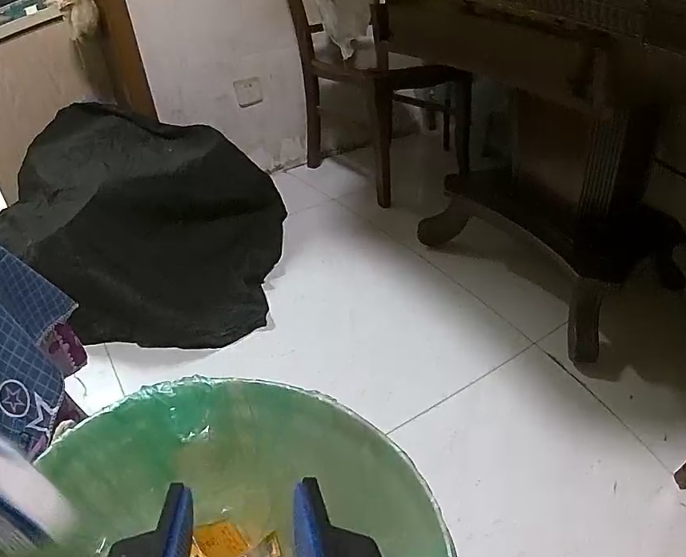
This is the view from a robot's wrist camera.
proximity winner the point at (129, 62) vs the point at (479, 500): The point at (479, 500)
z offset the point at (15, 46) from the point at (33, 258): 277 millimeters
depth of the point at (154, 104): 1387 millimeters
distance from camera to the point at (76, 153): 1196 millimeters
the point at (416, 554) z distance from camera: 204 millimeters
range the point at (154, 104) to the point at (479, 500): 1372 millimeters
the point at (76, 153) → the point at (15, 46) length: 553 millimeters
